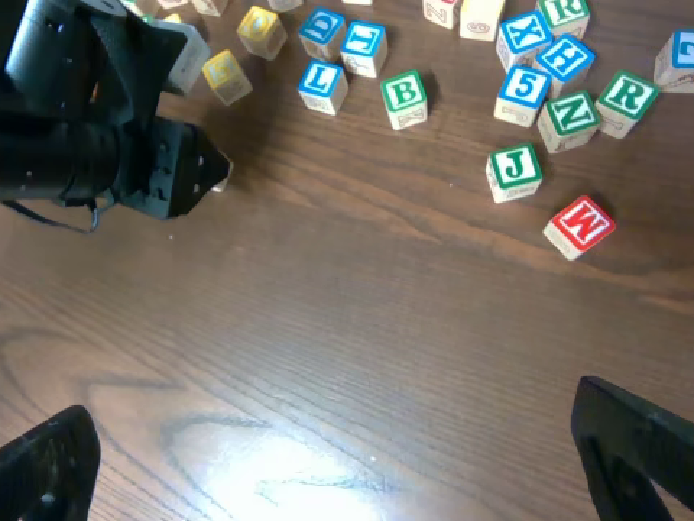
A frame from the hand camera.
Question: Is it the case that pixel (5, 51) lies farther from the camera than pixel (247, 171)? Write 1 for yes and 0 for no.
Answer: 0

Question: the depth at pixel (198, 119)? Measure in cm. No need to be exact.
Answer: 44 cm

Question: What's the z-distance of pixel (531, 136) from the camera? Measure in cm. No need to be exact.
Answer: 37 cm

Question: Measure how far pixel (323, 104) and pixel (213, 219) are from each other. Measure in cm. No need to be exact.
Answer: 14 cm

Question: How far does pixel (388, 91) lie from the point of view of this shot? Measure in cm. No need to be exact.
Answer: 37 cm

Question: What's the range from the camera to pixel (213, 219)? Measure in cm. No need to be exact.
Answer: 42 cm

